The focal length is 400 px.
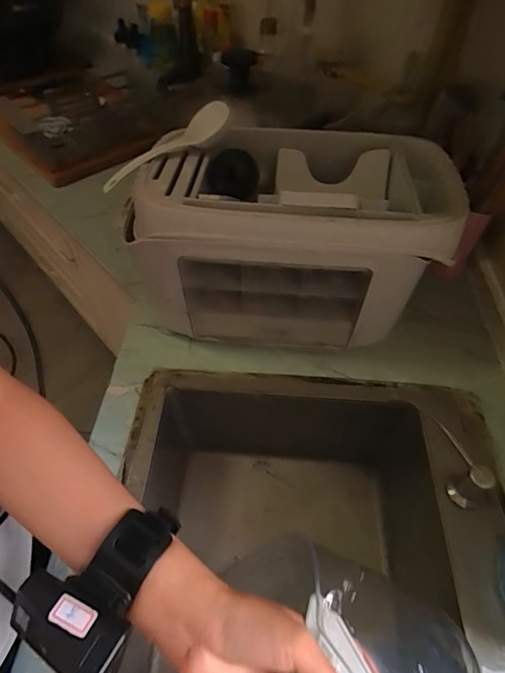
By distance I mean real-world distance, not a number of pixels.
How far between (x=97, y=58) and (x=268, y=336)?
1400 millimetres

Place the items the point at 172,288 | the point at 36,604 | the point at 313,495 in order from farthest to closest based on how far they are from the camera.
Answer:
the point at 313,495 > the point at 172,288 > the point at 36,604

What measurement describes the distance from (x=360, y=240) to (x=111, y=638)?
393mm

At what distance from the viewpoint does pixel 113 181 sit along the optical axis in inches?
20.68

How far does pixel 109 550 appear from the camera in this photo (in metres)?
0.25

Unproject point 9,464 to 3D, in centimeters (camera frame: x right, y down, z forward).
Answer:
(-16.7, 8.8, 27.8)

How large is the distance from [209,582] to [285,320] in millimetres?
359

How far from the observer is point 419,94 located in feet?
2.22

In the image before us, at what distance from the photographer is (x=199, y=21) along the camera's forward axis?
1.08 meters

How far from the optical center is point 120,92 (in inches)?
45.46

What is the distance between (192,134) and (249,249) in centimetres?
24.5

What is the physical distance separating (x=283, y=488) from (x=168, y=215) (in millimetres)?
494

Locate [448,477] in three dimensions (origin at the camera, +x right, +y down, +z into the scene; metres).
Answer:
(0.242, 0.174, 0.498)

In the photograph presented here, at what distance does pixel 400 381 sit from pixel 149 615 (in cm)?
45.2

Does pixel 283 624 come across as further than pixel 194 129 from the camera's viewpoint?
No

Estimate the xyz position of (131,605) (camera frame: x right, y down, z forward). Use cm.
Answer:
(-7.5, 16.5, 24.8)

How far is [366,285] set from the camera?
0.49 m

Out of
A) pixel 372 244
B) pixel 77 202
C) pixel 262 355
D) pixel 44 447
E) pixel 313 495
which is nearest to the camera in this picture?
pixel 44 447

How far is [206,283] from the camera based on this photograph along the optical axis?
1.685 feet

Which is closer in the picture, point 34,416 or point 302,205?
point 34,416

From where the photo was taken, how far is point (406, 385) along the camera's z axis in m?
0.58

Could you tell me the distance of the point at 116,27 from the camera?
4.658 ft

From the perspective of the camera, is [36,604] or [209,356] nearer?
[36,604]
